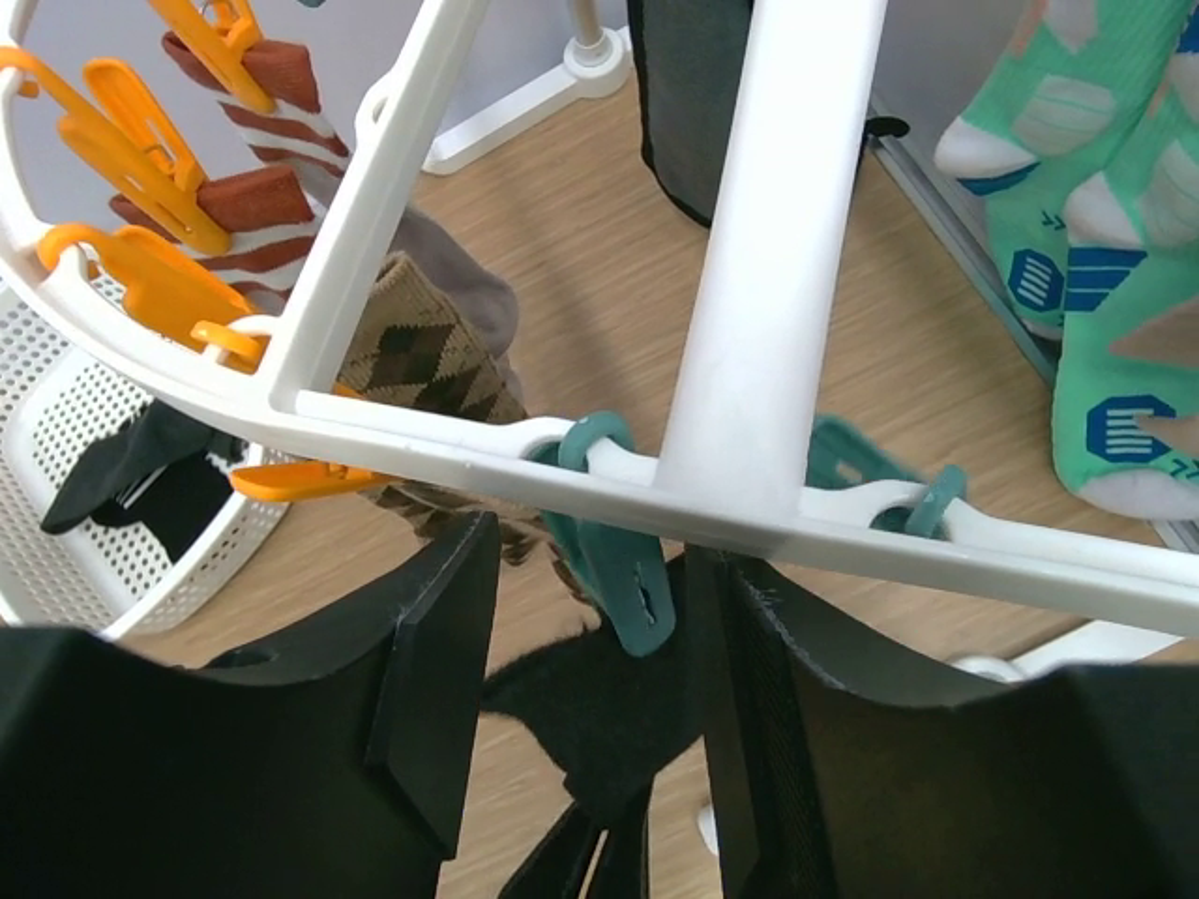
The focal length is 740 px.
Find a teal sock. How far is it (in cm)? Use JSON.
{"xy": [1068, 92], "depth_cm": 39.0}
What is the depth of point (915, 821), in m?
0.052
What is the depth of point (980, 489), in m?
0.493
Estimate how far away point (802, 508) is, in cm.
12.1
